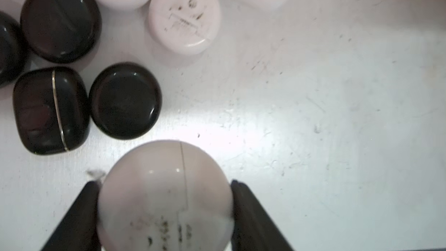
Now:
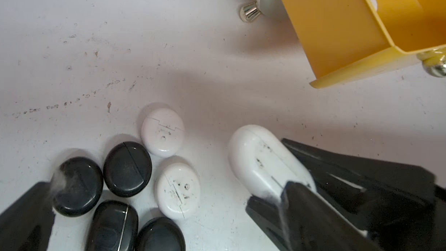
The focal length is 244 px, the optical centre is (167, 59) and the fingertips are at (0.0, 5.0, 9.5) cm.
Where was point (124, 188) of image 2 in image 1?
[53, 50]
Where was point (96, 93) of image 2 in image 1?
out of view
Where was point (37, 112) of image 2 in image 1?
out of view
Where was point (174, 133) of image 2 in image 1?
out of view
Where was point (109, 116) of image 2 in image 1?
out of view
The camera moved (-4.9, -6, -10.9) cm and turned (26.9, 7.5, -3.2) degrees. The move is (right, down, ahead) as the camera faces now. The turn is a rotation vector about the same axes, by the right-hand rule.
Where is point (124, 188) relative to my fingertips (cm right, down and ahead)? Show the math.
Match in image 1: (53, 50)
Lens distortion: small
With the camera's turn undone = (53, 50) rotated by (-26.9, -7.5, 3.2) degrees = (-6, 167)
Disparity in x = -6 − 124 = -130 px
Pixels from centre = -6 − 167 = -173 px
Depth = (focal length × move right − pixels from centre × move ahead) ÷ disparity = (244 × (-4.9) − (-173) × (-10.9)) ÷ (-130) = (-1195.6 − 1885.7) ÷ (-130) = -3081.3 ÷ (-130) = 23.7 cm
Right of the camera ≈ -4.2 cm
Down from the camera ≈ 11.8 cm
Offset = (right, down, depth) − fingertips = (-4.2, 11.8, 23.7) − (0.0, 5.0, 9.5) = (-4.2, 6.8, 14.2) cm
Between the fingers? no
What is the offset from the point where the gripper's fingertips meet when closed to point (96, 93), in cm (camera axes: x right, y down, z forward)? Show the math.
Match in image 1: out of view, so can't triangulate
Estimated depth ≈ 28.1 cm
Right of the camera ≈ -8.2 cm
Down from the camera ≈ 3.7 cm
Offset = (right, down, depth) − fingertips = (-8.2, 3.7, 28.1) − (0.0, 5.0, 9.5) = (-8.2, -1.3, 18.6) cm
Between the fingers? no
